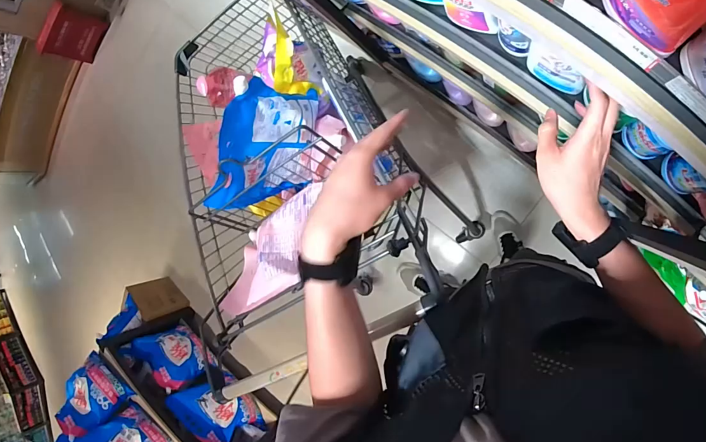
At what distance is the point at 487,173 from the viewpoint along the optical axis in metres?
1.407

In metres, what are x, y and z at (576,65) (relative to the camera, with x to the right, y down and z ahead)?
(0.190, -0.141, 0.285)

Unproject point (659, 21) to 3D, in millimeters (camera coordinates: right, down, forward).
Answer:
(209, -150, 189)

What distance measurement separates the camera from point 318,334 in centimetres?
40.8

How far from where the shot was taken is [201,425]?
1485 mm

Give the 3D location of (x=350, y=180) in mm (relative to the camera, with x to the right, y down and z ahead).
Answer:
(-2, -41, 397)

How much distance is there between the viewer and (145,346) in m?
1.626

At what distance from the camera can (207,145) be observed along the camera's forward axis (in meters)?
0.944

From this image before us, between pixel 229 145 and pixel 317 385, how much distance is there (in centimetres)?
46.8

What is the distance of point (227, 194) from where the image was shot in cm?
74.2

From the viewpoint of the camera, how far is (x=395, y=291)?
4.878ft

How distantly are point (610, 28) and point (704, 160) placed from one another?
147 mm

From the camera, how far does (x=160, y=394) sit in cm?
149.5

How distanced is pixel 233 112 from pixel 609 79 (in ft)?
1.996

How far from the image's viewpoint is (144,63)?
2.046 meters
